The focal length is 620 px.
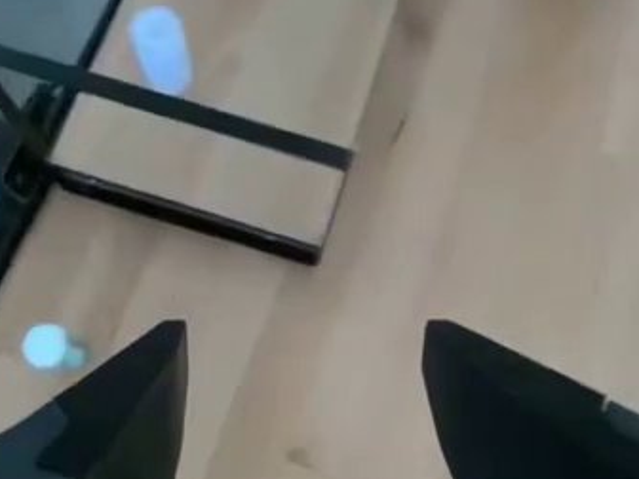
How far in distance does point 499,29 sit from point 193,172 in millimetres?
281

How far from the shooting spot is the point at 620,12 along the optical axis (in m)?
0.525

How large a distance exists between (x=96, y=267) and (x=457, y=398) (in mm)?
387

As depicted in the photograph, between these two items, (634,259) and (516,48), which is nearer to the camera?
(634,259)

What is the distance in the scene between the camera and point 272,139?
0.275m

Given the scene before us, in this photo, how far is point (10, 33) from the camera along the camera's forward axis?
1.424 m

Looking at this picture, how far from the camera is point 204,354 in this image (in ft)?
1.393

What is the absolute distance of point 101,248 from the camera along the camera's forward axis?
439 mm

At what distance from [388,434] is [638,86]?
333mm

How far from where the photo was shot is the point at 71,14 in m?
1.450

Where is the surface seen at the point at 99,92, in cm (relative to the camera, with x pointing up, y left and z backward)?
(6.9, 10.2, -27.4)

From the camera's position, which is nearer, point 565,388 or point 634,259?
point 565,388

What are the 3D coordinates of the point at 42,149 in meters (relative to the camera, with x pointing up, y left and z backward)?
(0.063, 0.193, -0.405)

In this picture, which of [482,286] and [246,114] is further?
[482,286]

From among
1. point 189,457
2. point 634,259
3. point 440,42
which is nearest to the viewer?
point 189,457

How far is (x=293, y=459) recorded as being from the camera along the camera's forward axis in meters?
0.411

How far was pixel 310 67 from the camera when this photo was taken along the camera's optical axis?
440 mm

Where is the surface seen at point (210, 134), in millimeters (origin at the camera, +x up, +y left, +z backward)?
(73, 77, -419)

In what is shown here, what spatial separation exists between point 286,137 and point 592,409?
0.712ft

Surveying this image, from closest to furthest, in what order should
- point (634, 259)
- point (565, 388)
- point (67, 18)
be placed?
point (565, 388) → point (634, 259) → point (67, 18)

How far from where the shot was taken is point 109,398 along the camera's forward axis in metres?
0.070

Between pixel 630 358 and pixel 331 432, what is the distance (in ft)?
0.697
